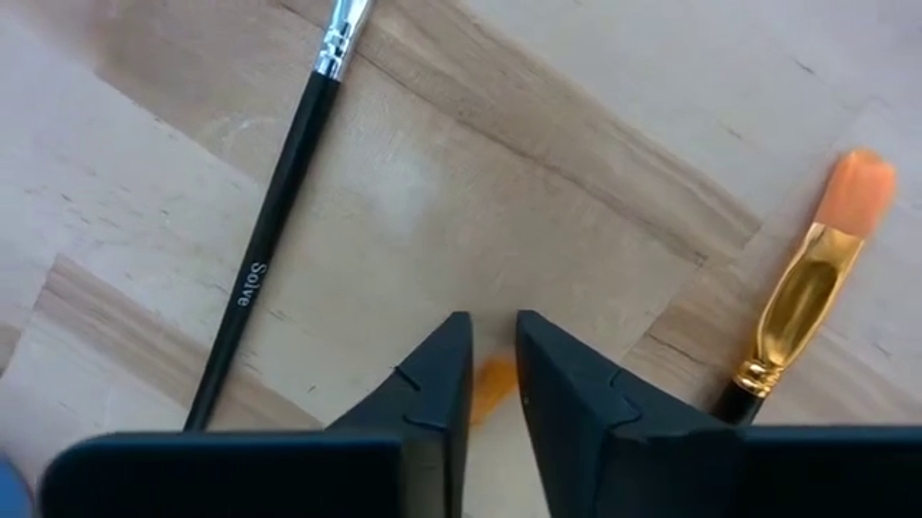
Tool tip up/down in camera frame to the silver ferrule near <340, 51>:
Up.
the gold ferrule near <808, 288> depth from viewpoint:
10.0 centimeters.
finger-to-orange-tipped brush near <862, 180> gap:
8.2 centimeters.
Image-frame vertical shift to point the jaws at the gold ferrule near <808, 288>:
Up.
the silver ferrule near <340, 51> lateral side relative to the gripper:
Left.
the silver ferrule near <340, 51> approach-axis distance ahead of gripper:
1.2 centimeters.
